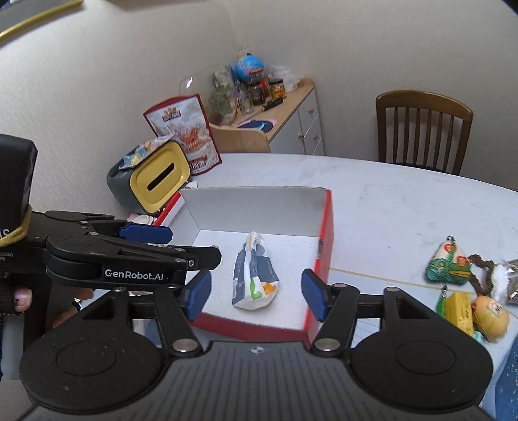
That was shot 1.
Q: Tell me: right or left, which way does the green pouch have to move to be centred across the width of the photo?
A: Left.
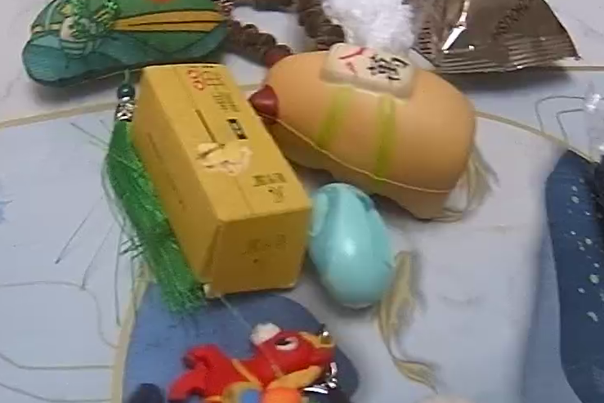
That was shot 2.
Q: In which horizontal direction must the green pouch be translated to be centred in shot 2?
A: Right.
